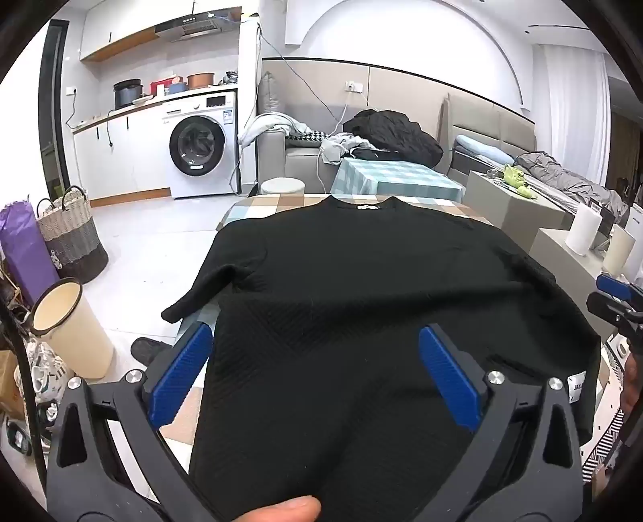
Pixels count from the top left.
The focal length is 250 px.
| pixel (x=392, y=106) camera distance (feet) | 7.5 |
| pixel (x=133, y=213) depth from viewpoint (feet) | 6.4 |
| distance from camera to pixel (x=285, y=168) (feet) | 6.1 |
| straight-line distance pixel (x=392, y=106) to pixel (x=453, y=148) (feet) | 3.0 |
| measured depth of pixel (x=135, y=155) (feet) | 6.3 |
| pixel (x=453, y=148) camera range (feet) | 8.1 |
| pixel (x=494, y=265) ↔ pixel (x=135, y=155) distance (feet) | 9.5 |
